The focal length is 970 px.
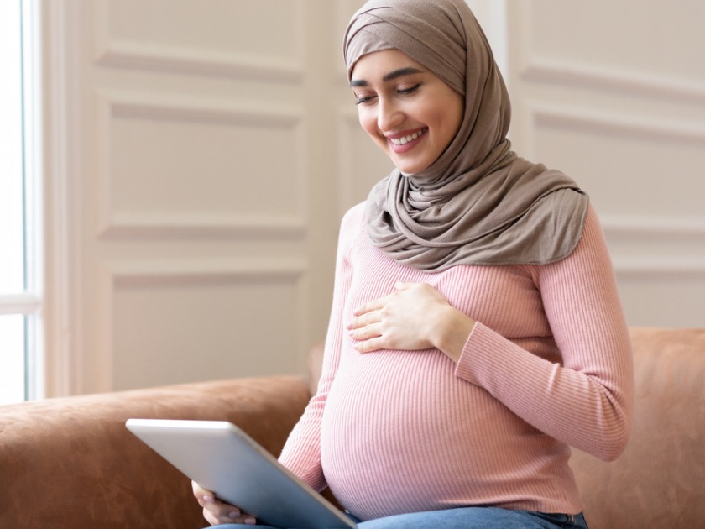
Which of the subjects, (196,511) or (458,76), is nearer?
(458,76)

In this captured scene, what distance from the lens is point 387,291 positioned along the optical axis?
1.49 meters

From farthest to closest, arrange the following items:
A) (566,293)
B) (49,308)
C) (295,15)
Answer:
1. (295,15)
2. (49,308)
3. (566,293)

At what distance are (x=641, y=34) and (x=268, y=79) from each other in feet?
4.15

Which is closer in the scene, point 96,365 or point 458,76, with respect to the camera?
point 458,76

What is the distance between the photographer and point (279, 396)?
6.64ft

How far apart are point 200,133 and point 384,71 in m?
1.06

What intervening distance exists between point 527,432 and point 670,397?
0.50 m

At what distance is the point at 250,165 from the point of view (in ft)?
8.21

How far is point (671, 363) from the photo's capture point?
69.1 inches

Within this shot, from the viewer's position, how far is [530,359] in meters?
1.30

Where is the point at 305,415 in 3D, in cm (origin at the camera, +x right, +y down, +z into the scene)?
(-8, 25, 159)

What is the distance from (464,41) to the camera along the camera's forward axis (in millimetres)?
1442

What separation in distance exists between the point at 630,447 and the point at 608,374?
1.67 ft

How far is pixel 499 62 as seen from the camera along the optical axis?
2.61m

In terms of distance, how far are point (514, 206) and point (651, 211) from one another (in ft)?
6.14

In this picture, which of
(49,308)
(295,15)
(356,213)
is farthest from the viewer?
(295,15)

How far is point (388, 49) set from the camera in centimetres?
143

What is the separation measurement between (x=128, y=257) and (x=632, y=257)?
1.57 meters

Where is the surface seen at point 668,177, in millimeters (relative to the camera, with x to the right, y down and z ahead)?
(1022, -281, 3156)

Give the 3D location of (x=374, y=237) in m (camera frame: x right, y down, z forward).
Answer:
(0.04, -0.04, 1.54)

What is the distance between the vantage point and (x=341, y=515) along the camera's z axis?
117 cm

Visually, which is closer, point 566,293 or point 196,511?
point 566,293
